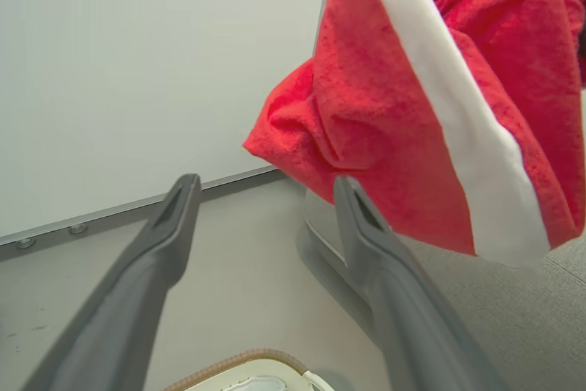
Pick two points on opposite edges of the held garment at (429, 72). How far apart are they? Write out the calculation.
True size ≈ 13.3 cm
Edges: (320, 23), (584, 141)
Size in pixels = sqrt((584 - 320)^2 + (141 - 23)^2) = 289 px
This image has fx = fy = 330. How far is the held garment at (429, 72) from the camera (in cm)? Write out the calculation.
Distance = focal length * true size / size in pixels = 330 * 13.3 / 289 = 15.2 cm
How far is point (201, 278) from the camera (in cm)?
67.9
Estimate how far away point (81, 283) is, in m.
0.637
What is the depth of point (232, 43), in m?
0.666
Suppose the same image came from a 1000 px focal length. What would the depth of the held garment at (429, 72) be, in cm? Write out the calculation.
Distance = focal length * true size / size in pixels = 1000 * 13.3 / 289 = 46.0 cm
